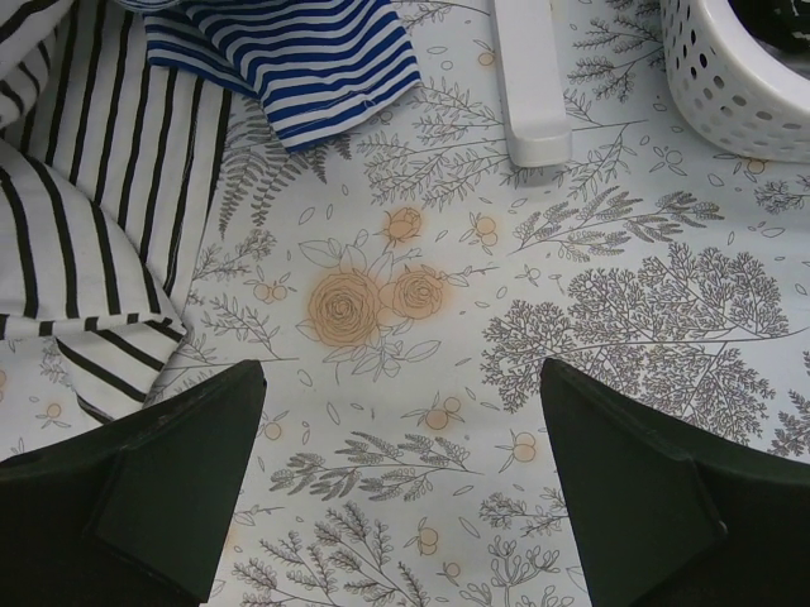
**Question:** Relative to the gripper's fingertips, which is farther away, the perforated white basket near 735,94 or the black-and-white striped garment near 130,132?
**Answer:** The black-and-white striped garment

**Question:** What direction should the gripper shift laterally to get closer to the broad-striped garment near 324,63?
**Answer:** Left

